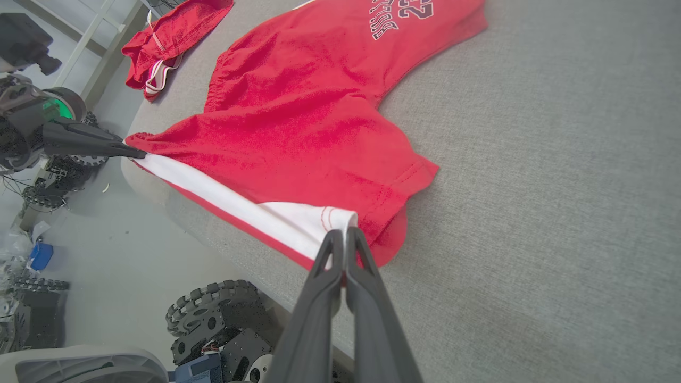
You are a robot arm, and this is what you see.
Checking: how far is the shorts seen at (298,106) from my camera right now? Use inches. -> That's 9.4 in.
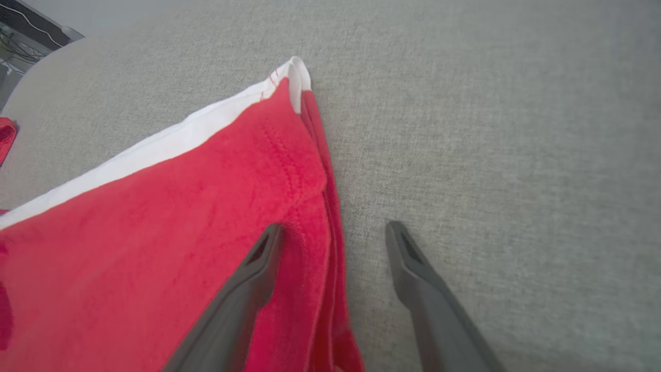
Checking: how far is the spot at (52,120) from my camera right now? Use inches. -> That's 10.1 in.
